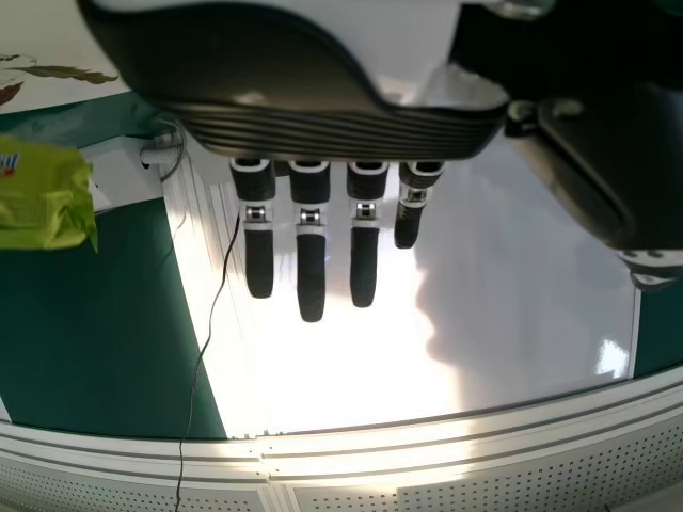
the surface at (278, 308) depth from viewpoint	22.8 inches
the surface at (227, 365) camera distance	23.6 inches
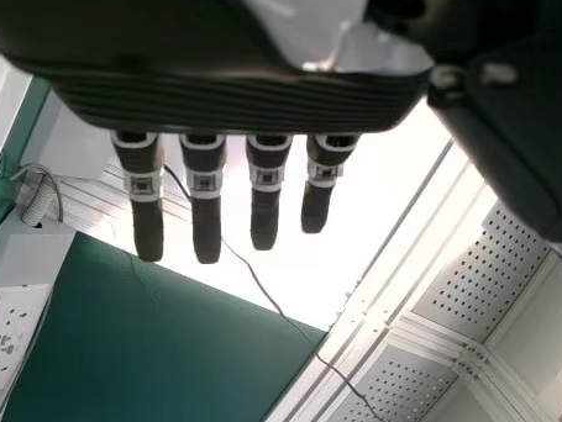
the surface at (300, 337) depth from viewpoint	28.3 inches
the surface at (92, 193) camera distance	21.9 inches
